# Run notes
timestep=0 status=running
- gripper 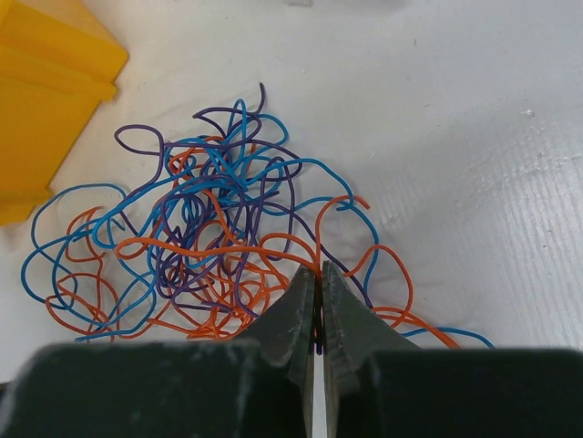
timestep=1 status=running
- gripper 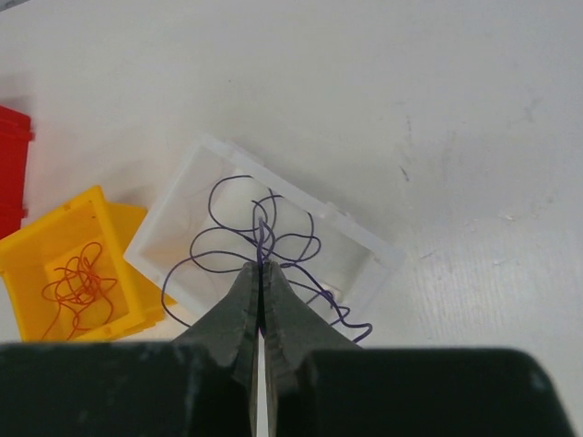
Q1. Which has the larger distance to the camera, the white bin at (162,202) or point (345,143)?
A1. Point (345,143)

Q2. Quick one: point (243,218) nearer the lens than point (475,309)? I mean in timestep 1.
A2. No

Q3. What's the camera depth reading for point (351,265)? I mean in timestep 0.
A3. 7.8 inches

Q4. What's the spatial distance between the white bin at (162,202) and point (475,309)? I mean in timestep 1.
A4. 10.2 inches

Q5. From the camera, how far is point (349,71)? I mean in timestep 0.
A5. 7.7 inches

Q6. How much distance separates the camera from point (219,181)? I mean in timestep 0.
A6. 8.5 inches

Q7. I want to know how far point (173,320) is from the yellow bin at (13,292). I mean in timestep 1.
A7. 6.5 inches

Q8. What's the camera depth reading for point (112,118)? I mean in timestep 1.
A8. 16.4 inches

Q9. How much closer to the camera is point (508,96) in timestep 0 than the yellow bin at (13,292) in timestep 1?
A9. 8.2 inches

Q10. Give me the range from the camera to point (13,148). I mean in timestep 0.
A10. 9.4 inches

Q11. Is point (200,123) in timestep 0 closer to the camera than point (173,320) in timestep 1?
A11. Yes

